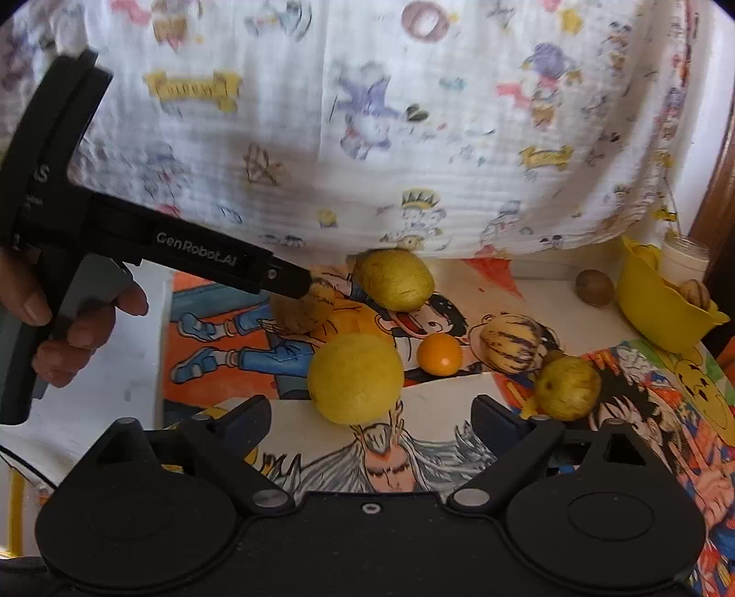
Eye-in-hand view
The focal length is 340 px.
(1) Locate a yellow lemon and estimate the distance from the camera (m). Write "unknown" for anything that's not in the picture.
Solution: (356, 379), 0.186 m
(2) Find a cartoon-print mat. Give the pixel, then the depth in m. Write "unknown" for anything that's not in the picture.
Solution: (221, 331), 0.241 m
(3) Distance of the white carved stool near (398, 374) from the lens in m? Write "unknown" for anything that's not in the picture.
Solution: unknown
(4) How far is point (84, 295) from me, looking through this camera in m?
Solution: About 0.104 m.
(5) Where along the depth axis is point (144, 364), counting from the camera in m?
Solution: About 0.205 m.
